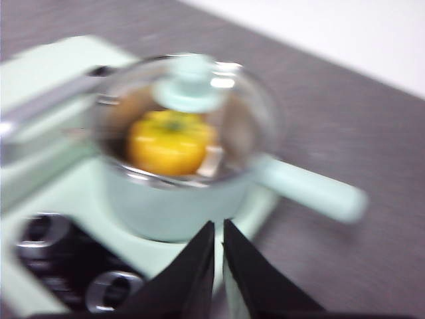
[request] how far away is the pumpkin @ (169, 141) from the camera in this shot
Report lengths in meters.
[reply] 0.268 meters.
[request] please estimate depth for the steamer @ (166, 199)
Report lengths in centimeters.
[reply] 21.5 centimeters.
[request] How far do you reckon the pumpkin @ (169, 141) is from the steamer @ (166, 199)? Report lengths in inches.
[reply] 2.7 inches.
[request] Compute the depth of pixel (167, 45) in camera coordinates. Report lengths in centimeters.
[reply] 60.4 centimeters.
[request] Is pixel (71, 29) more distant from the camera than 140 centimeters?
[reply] No.
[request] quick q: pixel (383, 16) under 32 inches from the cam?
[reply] Yes.
